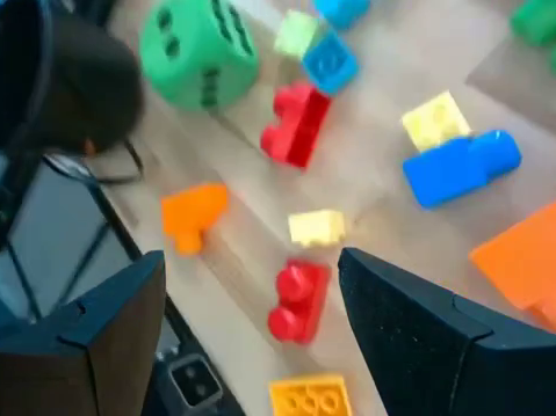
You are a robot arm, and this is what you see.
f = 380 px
Query: Suppose the lens faces north horizontally: is the orange brick @ column 541, row 260 more to the west or east of the image centre?
Result: East
Query: After spinning the image a full circle, would the blue brick @ column 459, row 169 lie right or left of centre?
Result: Right
Query: Does the blue brick @ column 459, row 169 fall inside the right half of the frame?
Result: Yes
